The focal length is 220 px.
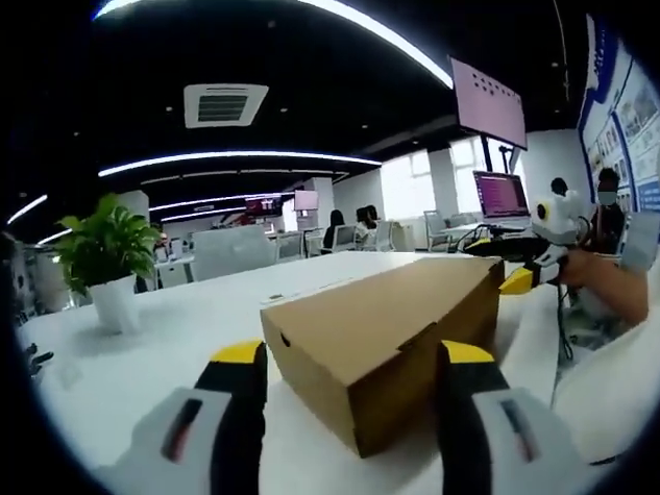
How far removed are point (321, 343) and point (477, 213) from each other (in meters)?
5.109

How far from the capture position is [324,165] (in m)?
5.667

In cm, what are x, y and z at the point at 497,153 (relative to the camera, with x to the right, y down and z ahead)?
(357.6, -206.8, 340.0)

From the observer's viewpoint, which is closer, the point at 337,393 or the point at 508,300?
the point at 337,393

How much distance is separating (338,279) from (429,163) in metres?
5.356

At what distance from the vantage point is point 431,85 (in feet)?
7.687

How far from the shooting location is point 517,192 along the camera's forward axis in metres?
0.780

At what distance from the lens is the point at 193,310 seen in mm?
515

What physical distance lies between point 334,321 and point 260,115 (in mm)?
3377

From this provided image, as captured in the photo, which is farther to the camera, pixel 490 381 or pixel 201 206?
pixel 201 206

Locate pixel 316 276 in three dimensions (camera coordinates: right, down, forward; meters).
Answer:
(-0.048, 0.102, 0.764)

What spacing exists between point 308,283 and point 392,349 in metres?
0.575

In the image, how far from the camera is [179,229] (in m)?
4.934

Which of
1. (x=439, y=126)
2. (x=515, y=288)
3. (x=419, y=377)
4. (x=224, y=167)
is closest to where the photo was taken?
(x=419, y=377)

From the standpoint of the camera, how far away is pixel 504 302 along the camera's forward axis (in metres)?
0.302

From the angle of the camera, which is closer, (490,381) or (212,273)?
(490,381)

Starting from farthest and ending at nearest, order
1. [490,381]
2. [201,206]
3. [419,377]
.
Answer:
1. [201,206]
2. [419,377]
3. [490,381]

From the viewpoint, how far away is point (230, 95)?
1770 mm

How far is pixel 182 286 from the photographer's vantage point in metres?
0.862

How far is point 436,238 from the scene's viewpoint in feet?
8.606

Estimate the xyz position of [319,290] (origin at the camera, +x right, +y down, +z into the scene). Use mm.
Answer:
(-29, 116, 591)

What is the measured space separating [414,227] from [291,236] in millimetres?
3648

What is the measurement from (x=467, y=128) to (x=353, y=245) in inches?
109.68
